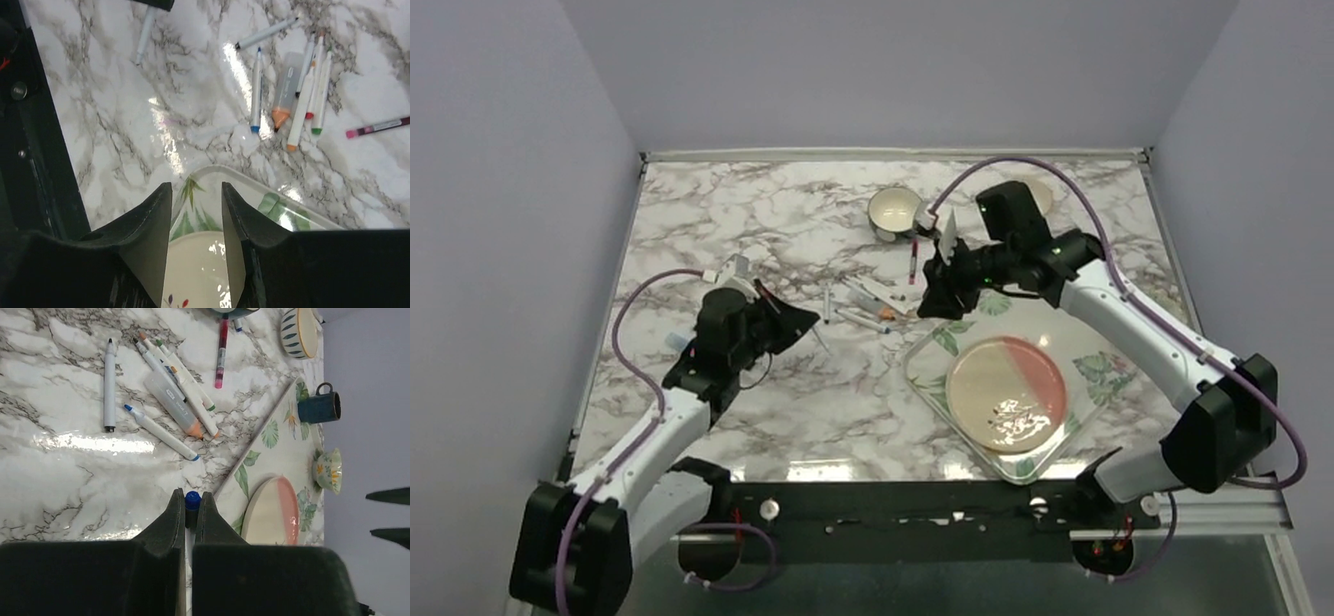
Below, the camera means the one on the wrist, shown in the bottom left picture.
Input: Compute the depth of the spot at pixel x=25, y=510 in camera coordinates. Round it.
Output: around 0.19 metres
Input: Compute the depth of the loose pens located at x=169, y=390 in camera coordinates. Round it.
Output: around 0.27 metres
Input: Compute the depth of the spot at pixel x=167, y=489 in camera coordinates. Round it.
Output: around 0.29 metres
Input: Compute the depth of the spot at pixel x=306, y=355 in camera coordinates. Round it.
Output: around 0.51 metres
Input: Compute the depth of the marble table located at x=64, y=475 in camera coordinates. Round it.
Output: around 0.21 metres
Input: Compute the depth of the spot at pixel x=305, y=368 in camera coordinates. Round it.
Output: around 0.64 metres
